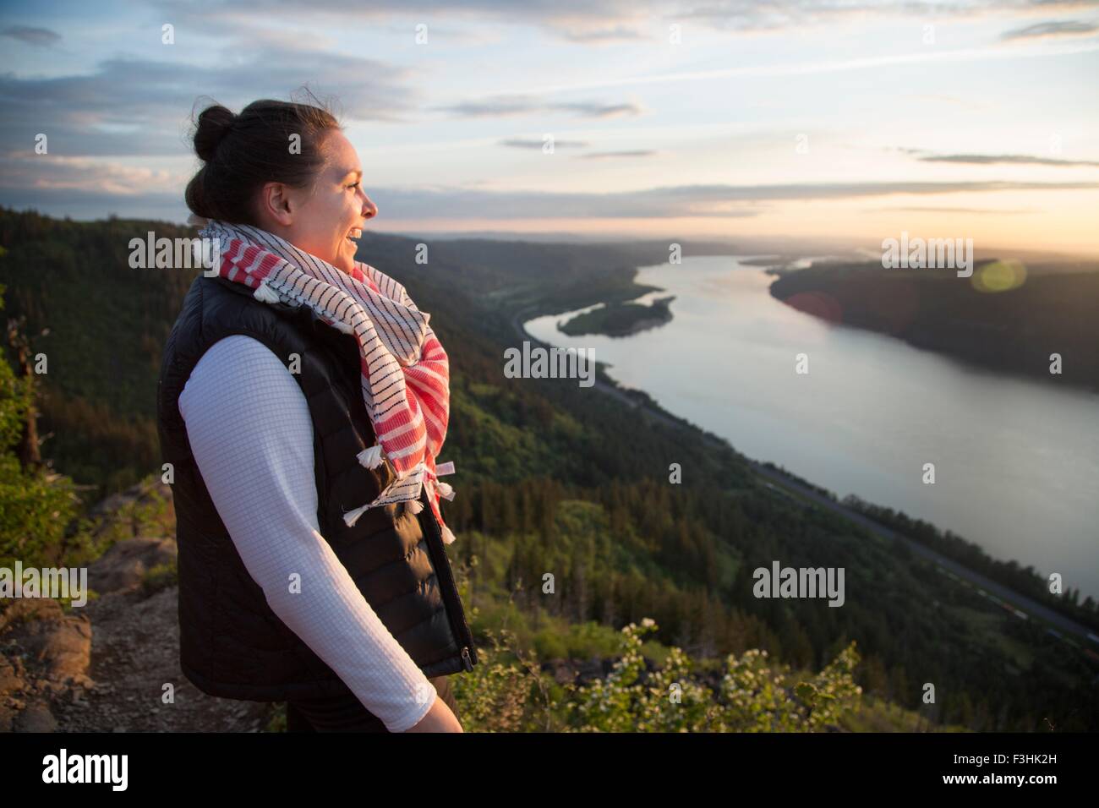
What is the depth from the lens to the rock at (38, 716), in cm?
325.0
